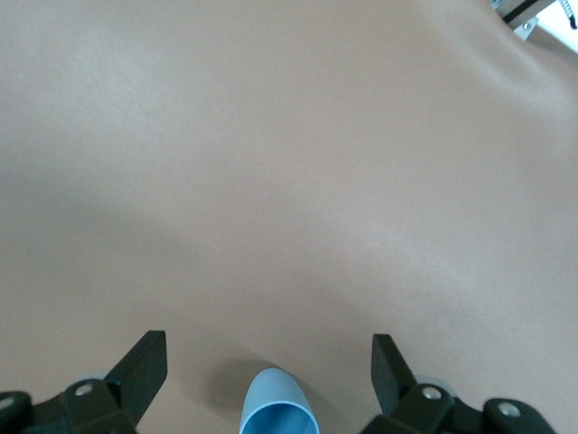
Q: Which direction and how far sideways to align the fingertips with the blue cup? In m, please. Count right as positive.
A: 0.003
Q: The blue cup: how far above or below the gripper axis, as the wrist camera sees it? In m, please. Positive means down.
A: 0.186
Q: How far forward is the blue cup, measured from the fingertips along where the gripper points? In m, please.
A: 0.234
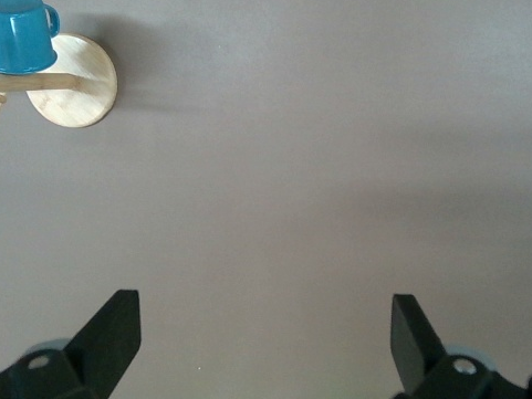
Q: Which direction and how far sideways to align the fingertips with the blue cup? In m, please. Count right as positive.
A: -0.280
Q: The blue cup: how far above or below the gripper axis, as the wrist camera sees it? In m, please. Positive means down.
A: -0.175
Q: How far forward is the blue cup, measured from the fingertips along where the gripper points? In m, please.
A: 0.299
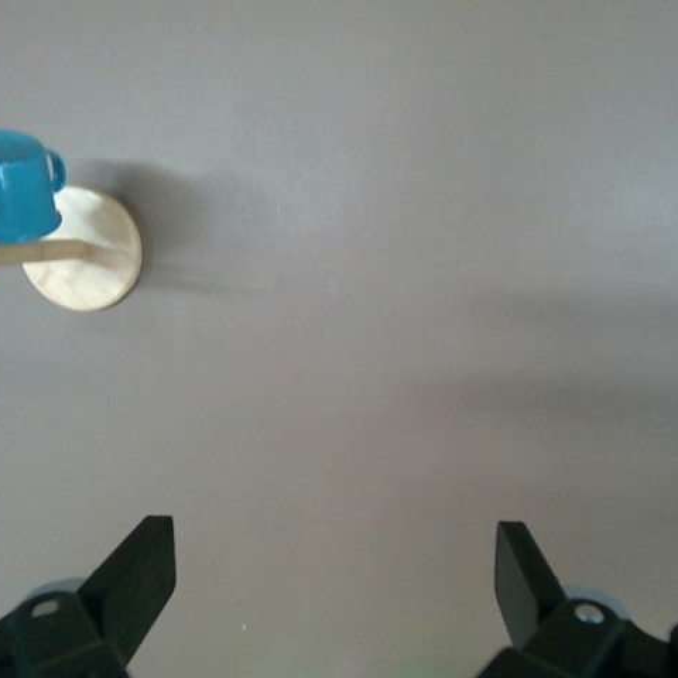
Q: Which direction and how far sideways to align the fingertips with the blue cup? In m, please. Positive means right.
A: -0.273
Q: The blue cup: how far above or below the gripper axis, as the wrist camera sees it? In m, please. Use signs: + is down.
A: -0.170
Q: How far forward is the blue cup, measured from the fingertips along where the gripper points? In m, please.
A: 0.276
